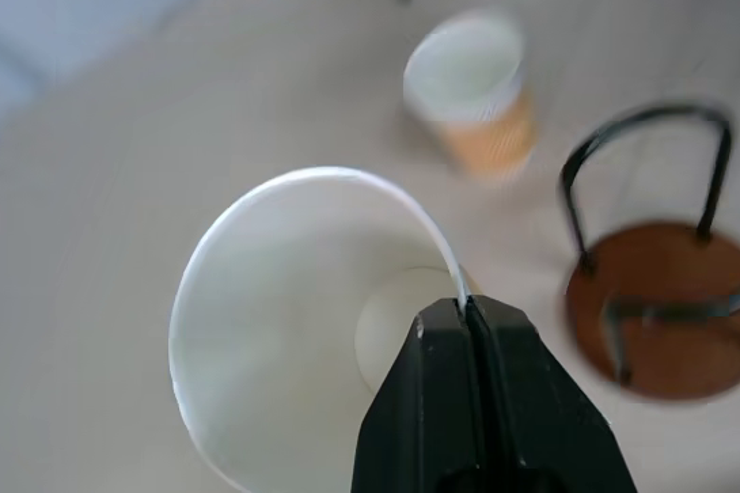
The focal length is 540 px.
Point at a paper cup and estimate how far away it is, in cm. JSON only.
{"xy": [299, 294], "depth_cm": 14.9}
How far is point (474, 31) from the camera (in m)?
0.315
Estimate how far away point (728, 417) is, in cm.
26.4
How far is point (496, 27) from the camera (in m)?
0.309
